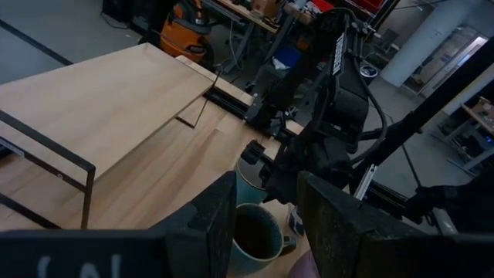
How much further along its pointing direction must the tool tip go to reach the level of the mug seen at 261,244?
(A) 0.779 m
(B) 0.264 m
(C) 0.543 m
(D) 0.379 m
B
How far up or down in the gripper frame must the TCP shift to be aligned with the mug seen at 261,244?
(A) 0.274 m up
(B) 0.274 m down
B
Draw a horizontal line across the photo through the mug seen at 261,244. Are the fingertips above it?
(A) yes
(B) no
A
